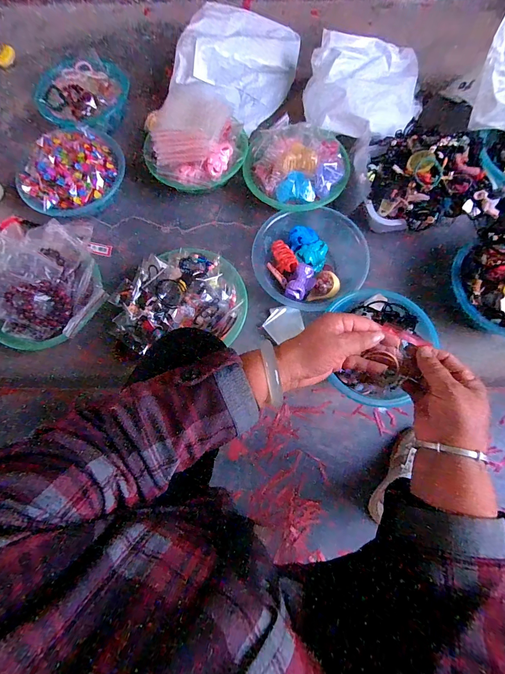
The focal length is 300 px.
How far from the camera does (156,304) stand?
1.862 feet

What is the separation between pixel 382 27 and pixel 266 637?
1478mm

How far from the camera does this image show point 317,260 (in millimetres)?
670

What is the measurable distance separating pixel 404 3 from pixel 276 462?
4.612 feet

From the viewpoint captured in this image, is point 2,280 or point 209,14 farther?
point 209,14

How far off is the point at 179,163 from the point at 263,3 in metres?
0.774

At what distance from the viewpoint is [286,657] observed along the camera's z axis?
8.29 inches

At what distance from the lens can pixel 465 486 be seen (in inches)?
10.73

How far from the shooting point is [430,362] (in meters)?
0.320

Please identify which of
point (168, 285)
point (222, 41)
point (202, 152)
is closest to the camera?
point (168, 285)

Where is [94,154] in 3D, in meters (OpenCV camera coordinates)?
(-0.357, -0.413, 0.679)

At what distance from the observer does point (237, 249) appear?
28.28 inches

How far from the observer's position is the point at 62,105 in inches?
29.22

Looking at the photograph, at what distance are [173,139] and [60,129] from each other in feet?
0.938

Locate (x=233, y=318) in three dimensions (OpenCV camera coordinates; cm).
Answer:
(-3.5, -3.5, 57.2)

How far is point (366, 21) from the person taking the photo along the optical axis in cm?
96.4

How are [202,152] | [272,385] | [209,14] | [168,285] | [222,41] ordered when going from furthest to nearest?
[209,14]
[222,41]
[202,152]
[168,285]
[272,385]

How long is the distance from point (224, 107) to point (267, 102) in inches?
7.69

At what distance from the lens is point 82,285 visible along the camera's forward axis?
23.53 inches

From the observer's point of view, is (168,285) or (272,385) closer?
(272,385)

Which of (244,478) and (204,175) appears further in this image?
(244,478)

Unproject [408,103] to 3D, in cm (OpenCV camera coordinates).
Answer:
(38.8, -58.2, 75.0)

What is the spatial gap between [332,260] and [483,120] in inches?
18.71
